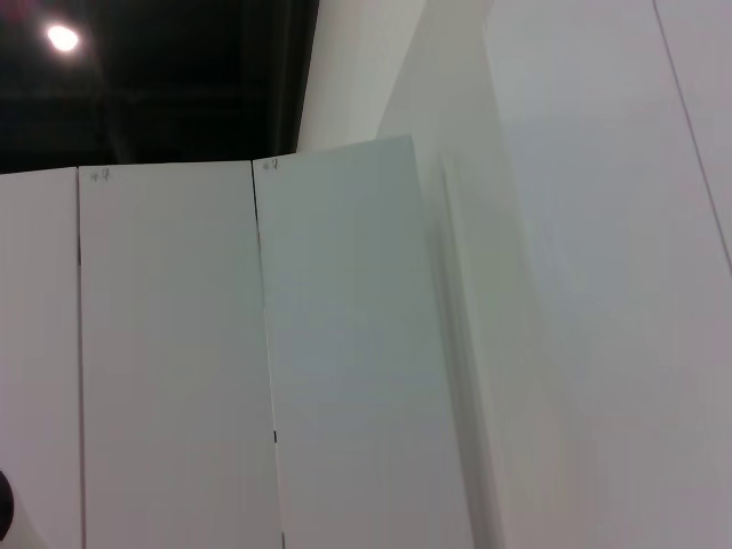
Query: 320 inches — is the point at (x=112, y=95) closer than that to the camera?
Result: Yep.
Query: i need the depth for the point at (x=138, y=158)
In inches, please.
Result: Along the camera's viewing axis, the point at (x=138, y=158) is 185.8 inches out.
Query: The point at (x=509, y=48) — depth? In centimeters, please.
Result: The camera is separated from the point at (x=509, y=48) by 103.2 centimeters.
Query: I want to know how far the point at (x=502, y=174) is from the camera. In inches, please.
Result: In this image, the depth of the point at (x=502, y=174) is roughly 42.6 inches.
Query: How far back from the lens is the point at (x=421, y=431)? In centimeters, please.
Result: From the viewpoint of this photo, the point at (x=421, y=431) is 131.0 centimeters away.
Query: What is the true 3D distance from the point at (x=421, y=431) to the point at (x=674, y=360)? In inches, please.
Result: As the crow flies, the point at (x=421, y=431) to the point at (x=674, y=360) is 26.8 inches.
